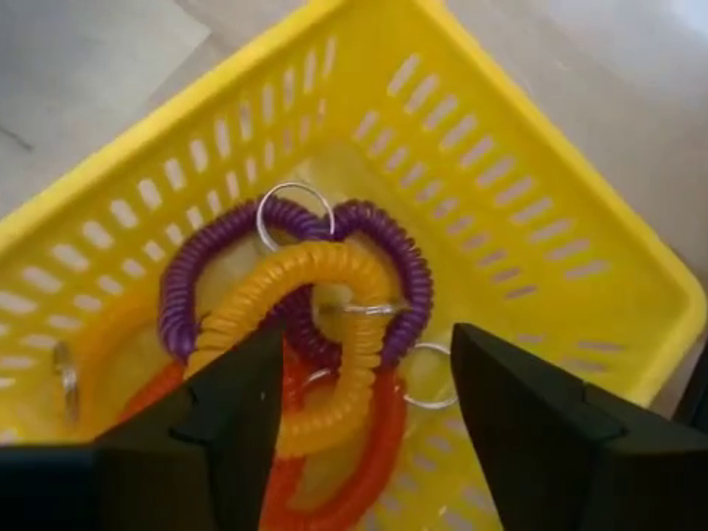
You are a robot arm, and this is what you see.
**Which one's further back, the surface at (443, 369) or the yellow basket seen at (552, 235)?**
The surface at (443, 369)

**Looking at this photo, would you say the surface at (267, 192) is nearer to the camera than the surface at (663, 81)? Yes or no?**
Yes

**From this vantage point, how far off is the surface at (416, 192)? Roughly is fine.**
Roughly 15 cm

